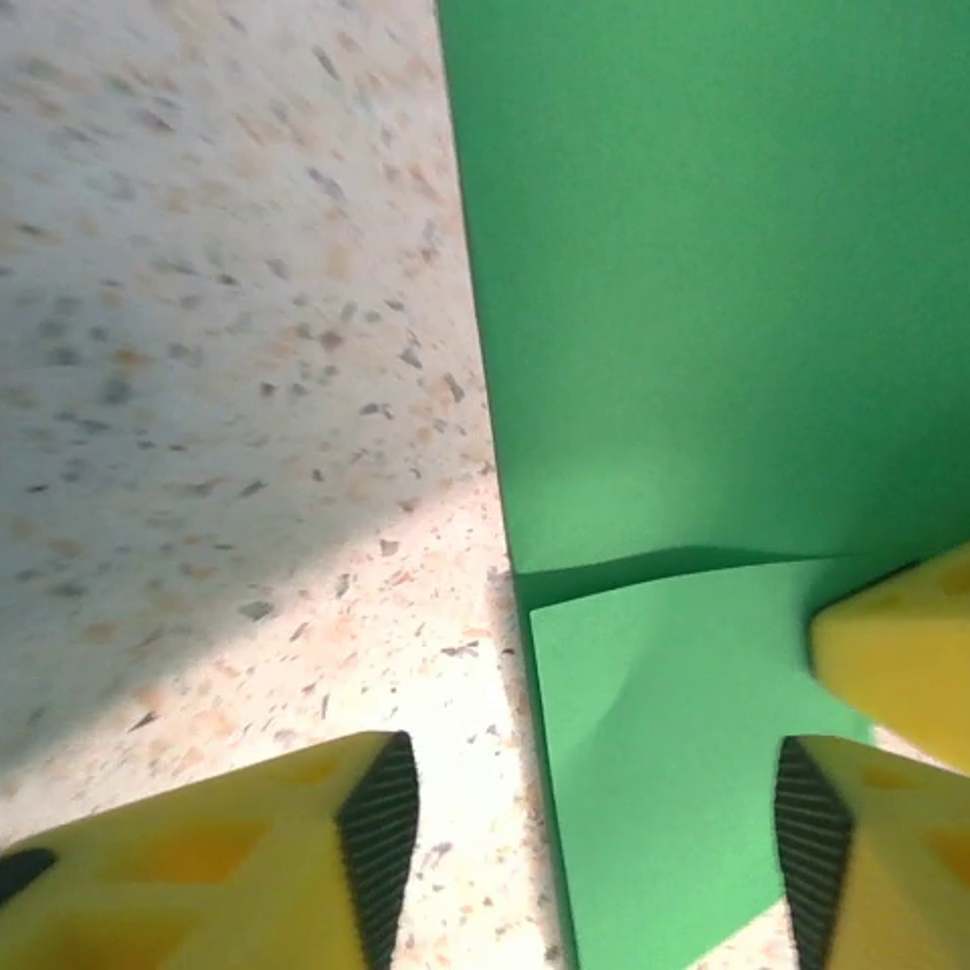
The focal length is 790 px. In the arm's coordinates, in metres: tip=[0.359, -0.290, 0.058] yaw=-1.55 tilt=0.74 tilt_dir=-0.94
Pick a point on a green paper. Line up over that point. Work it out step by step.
Green paper: at (675, 686)
Where the gripper would land: (431, 673)
Offset right in the image ≈ 0.046 m
Offset up in the image ≈ -0.008 m
Image right, in the arm's axes = (cos(yaw), sin(yaw)) = (cos(-1.55), sin(-1.55)) = (0.021, -1.000)
Image up, in the arm's axes = (-sin(yaw), cos(yaw)) = (1.000, 0.021)
Move = offset right * image right + offset up * image up = 0.046 * (0.021, -1.000) + (-0.008) * (1.000, 0.021) = (-0.007, -0.046) m
Goal = tip + move = (0.359, -0.290) + (-0.007, -0.046) = (0.352, -0.336) m
Length of the move = sqrt((-0.007)^2 + (-0.046)^2) = 0.047 m
Lined up already (within 0.02 m)? 0.047 >= 0.02, so no
